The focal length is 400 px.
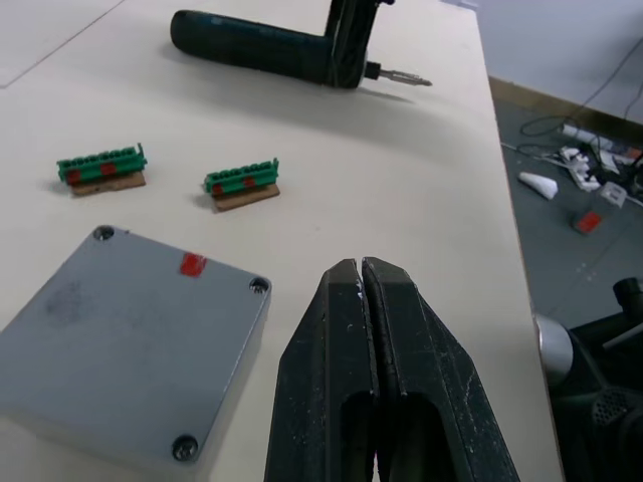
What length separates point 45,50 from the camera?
29.4 centimetres

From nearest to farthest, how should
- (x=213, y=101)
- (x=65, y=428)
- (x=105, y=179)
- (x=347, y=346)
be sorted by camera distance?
(x=347, y=346)
(x=65, y=428)
(x=105, y=179)
(x=213, y=101)

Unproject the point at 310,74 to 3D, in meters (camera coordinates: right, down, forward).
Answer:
(-0.009, -0.135, 0.320)

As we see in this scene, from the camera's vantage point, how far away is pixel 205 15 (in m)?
0.306

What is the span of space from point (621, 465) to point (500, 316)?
0.452 ft

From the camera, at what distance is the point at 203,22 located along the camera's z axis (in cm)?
30.4

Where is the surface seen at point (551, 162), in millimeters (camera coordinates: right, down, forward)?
(853, -290, 1458)

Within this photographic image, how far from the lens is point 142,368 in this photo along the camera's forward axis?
119mm

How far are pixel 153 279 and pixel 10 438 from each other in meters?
0.078

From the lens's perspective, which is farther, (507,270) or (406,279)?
(507,270)

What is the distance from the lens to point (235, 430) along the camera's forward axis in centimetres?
15.3

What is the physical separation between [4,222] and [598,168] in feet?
5.660

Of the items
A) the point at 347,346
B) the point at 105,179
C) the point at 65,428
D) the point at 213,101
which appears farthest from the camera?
the point at 213,101

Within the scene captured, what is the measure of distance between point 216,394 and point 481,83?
39.5 cm

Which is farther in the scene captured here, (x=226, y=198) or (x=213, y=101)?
(x=213, y=101)

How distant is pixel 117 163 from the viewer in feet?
0.732

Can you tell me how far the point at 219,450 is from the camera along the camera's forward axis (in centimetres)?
14.8

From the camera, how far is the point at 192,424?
4.39 inches

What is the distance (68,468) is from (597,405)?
314 mm

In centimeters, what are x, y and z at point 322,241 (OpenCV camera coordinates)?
(0.0, 0.1, 23.0)

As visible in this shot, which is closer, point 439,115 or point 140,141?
point 140,141

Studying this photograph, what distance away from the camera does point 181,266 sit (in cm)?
14.4

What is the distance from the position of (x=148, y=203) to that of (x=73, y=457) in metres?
0.132
